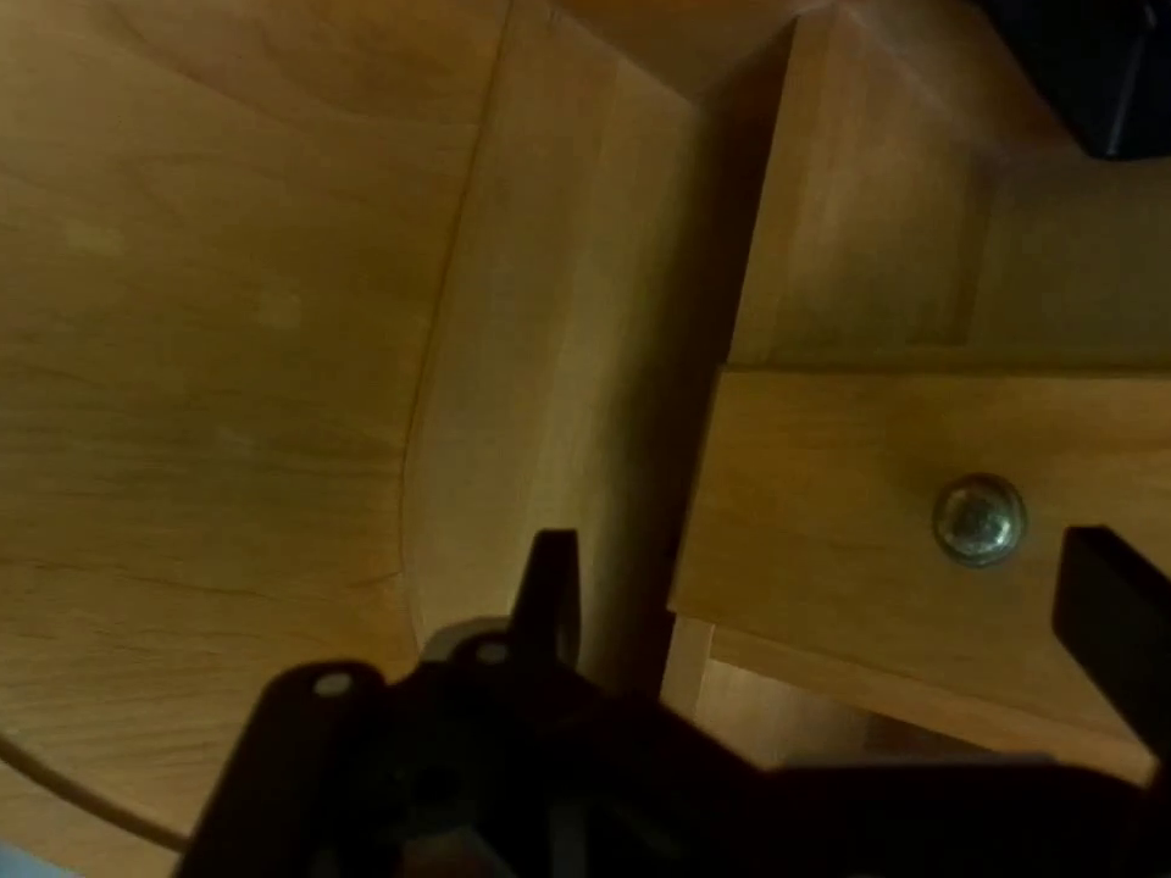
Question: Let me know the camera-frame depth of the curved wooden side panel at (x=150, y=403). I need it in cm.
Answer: About 27.6 centimeters.

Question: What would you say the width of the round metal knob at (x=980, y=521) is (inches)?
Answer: About 0.8 inches.

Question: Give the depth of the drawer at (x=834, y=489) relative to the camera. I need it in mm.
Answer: 246 millimeters from the camera.

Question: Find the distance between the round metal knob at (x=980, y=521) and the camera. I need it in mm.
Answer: Estimated at 201 millimeters.

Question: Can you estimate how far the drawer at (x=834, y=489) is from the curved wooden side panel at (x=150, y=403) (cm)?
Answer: It comes to 20.8 centimeters.

